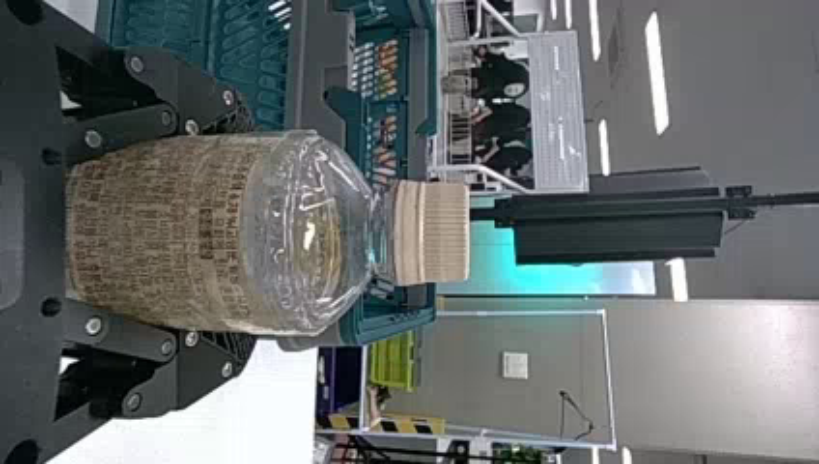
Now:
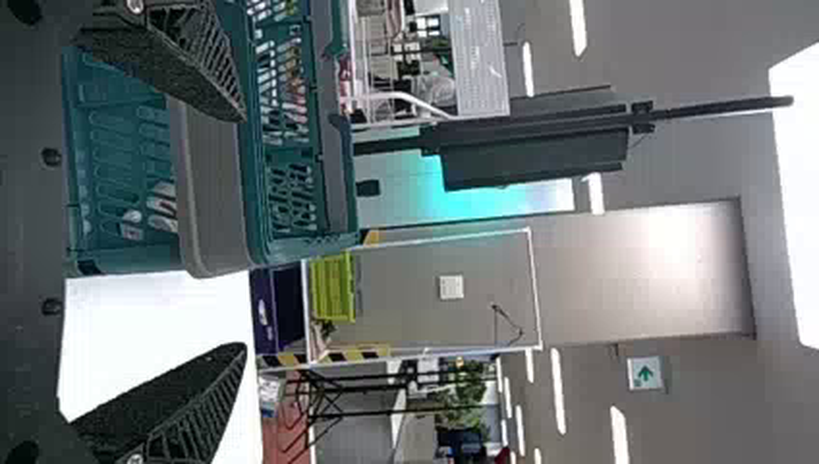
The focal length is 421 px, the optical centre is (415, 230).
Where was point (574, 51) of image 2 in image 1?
[655, 129]
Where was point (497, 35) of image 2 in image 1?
[578, 113]
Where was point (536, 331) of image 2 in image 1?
[608, 428]
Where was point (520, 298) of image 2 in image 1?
[591, 387]
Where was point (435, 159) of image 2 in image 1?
[508, 231]
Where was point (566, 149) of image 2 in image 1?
[651, 231]
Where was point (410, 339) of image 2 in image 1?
[468, 418]
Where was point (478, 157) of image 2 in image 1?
[553, 233]
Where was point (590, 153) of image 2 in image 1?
[678, 236]
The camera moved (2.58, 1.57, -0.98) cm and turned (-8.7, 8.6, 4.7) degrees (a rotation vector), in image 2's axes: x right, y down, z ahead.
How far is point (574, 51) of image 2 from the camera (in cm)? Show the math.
Match in image 1: (655, 129)
Lens distortion: small
Corrected for the turn = (655, 129) rotated by (8.7, -8.6, -4.7) degrees = (576, 51)
Disparity in x = 576 − 574 = 2 px, too small to triangulate
Depth by eye ≈ 434.5 cm
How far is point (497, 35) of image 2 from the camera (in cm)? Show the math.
Match in image 1: (578, 113)
Lens distortion: small
Corrected for the turn = (578, 113) rotated by (8.7, -8.6, -4.7) degrees = (503, 37)
Disparity in x = 503 − 497 = 6 px, too small to triangulate
Depth by eye ≈ 160.1 cm
